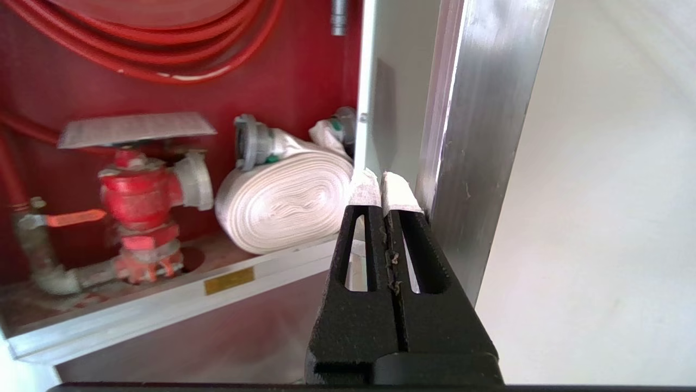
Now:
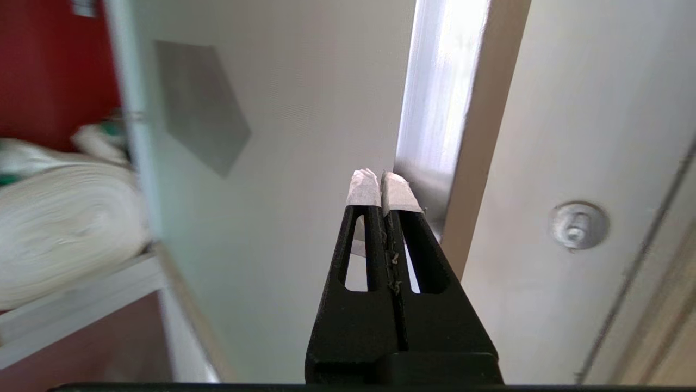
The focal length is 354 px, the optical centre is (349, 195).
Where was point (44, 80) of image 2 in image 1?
[298, 84]
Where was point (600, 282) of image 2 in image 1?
out of view
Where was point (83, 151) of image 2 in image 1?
[316, 142]
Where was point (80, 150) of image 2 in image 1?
[314, 141]
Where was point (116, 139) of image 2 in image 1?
[339, 134]
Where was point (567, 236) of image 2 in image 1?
out of view
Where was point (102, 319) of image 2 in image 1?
[310, 277]
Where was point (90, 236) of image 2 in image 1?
[312, 209]
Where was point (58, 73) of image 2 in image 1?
[307, 79]
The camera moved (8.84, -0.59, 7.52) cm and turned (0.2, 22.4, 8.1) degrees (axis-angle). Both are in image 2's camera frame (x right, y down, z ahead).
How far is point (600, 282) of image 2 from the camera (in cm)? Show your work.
Same point in image 1: out of view, so can't triangulate
Depth ≈ 36.8 cm
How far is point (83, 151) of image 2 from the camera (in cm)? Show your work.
Same point in image 1: (316, 142)
Lens distortion: small
With the camera's turn undone = (316, 142) rotated by (-0.2, -22.4, -8.1) degrees = (155, 153)
Shift in x = 155 − 83 = 72 px
Pixels from centre = 155 − 349 = -194 px
Depth = (focal length × move right − pixels from centre × move ahead) / shift = (354 × 8.84 − (-194) × 7.52) / 72 = (3129.36 − (-1458.88)) / 72 = 4588.24 / 72 = 63.7 cm
